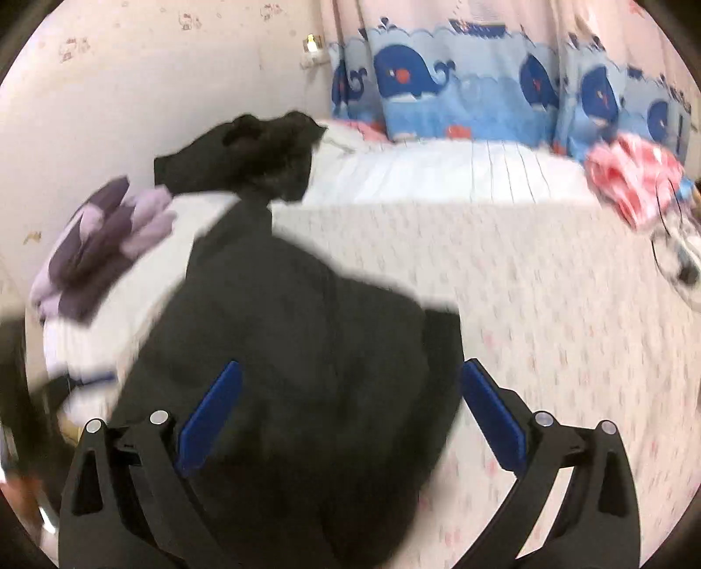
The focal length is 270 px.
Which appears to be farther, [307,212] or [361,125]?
[361,125]

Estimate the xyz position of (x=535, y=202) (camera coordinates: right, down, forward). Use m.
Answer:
(0.432, -0.196, 0.501)

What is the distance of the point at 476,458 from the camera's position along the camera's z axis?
7.65 inches

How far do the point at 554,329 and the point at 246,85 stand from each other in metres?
1.421

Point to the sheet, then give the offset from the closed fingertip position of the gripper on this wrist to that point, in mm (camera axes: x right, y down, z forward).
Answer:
(548, 328), offset (252, 18, 146)

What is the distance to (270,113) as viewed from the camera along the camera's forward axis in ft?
3.683

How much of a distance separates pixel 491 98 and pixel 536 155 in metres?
0.274

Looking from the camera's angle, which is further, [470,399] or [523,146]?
[523,146]

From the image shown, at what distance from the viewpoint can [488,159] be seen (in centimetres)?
63.7

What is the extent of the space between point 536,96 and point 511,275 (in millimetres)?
809

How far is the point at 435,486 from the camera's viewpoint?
0.184m

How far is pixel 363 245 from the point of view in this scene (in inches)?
19.38

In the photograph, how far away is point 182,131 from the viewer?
2.516 ft

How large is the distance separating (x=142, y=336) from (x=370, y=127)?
100.2cm

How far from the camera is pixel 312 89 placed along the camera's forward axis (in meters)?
0.989

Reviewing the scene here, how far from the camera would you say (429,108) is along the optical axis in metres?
0.772

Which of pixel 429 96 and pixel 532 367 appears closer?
pixel 532 367

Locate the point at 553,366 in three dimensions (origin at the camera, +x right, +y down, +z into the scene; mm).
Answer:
(235, 93, 237)
